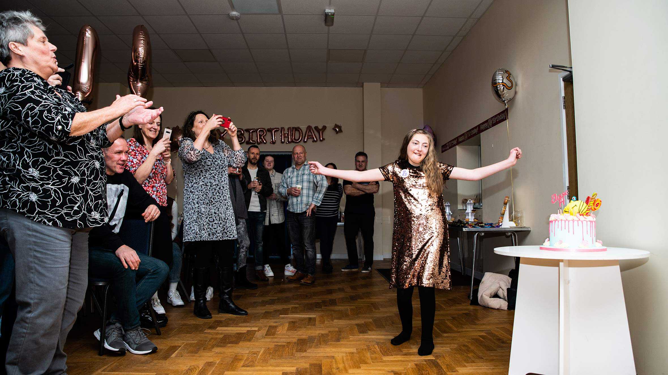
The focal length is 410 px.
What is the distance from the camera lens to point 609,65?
204 centimetres

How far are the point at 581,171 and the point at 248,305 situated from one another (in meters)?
2.69

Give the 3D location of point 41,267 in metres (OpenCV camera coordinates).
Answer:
(-1.06, 0.29, 1.48)

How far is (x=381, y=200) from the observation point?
7.36m

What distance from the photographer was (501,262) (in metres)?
4.38

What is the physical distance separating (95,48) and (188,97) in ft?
13.1

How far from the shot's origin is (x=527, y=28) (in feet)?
12.6

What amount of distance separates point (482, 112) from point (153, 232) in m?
3.91

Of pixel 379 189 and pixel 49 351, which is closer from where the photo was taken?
pixel 49 351

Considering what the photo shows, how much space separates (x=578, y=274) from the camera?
176 centimetres

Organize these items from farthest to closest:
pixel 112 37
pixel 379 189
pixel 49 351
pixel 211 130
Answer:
pixel 379 189, pixel 112 37, pixel 211 130, pixel 49 351

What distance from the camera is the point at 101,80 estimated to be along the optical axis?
279 inches

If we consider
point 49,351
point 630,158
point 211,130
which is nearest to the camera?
point 49,351

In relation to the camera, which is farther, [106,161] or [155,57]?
[155,57]

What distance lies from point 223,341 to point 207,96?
5932mm

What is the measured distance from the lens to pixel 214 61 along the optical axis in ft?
20.9

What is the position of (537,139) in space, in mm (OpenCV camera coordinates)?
(1834, -433, 3682)

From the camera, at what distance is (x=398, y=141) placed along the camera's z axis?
7.61m

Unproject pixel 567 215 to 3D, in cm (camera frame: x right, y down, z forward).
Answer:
(110, 13, 192)

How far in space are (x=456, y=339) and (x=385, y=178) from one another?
1093mm

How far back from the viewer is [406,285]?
2.34 metres

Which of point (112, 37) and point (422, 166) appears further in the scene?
point (112, 37)

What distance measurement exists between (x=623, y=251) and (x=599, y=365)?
49cm
